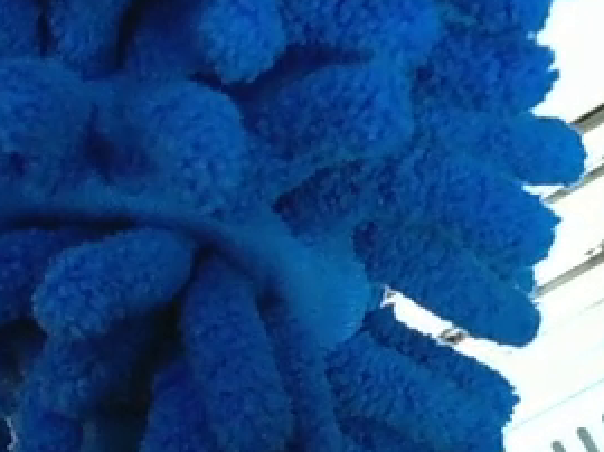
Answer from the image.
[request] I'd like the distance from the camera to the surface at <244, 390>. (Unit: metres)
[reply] The depth is 0.085m.
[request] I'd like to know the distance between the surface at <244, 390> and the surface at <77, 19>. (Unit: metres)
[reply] The distance is about 0.040m.
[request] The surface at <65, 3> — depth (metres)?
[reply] Estimated at 0.087m.
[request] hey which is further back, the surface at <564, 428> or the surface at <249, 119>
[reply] The more distant is the surface at <564, 428>.
